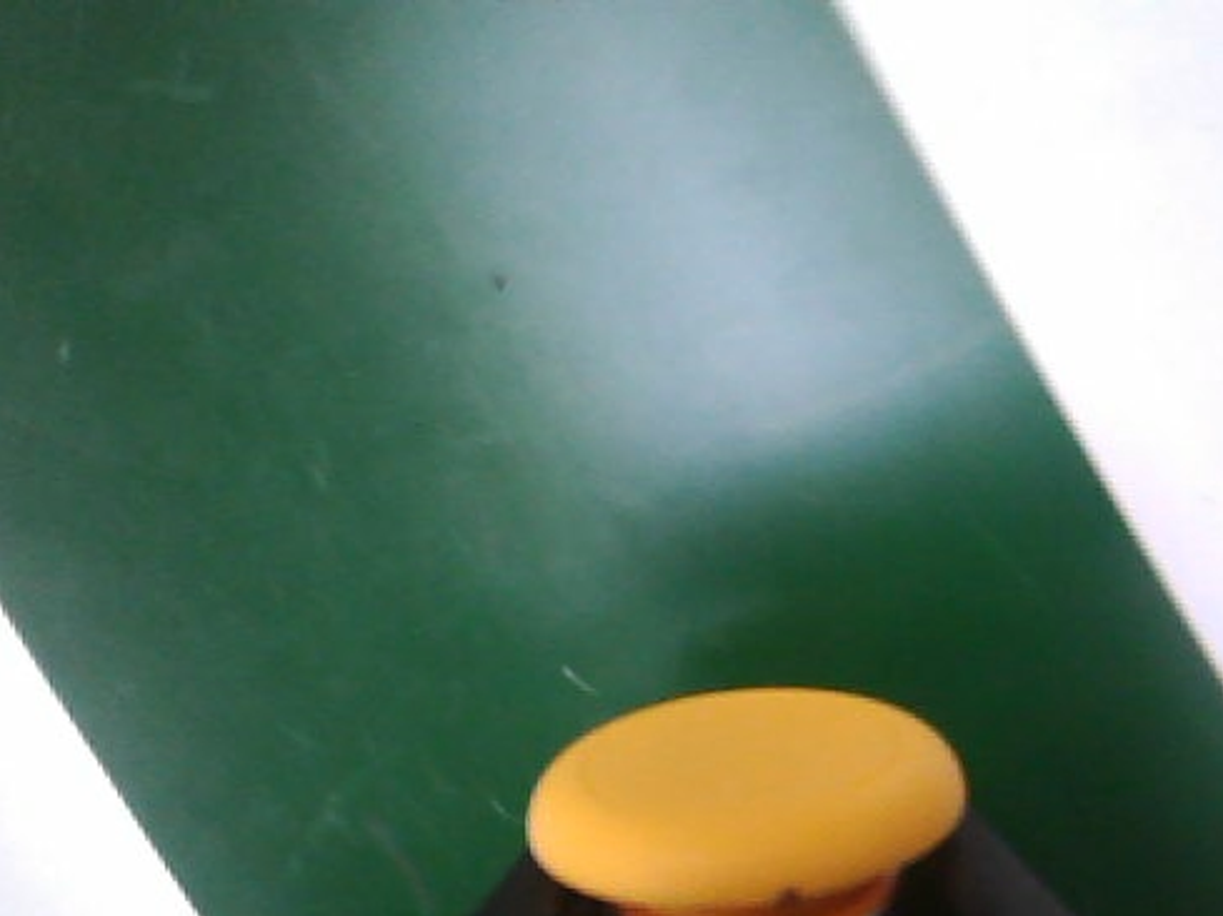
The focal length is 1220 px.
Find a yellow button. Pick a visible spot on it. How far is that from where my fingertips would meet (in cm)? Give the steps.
Where the fingertips would meet: pixel (771, 906), depth ≈ 11.7 cm
Yellow button: pixel (746, 799), depth ≈ 9.6 cm
Ahead = object depth - fingertip depth = 9.6 - 11.7 = -2.1 cm
Right of the fingertips ≈ -0.2 cm
Down from the fingertips ≈ -1.4 cm
Distance = √(ahead² + right² + down²) = √((-2.1)² + (-0.2)² + (-1.4)²) = 2.5 cm
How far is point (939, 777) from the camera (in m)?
0.103
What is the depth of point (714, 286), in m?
0.166
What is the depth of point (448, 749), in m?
0.178
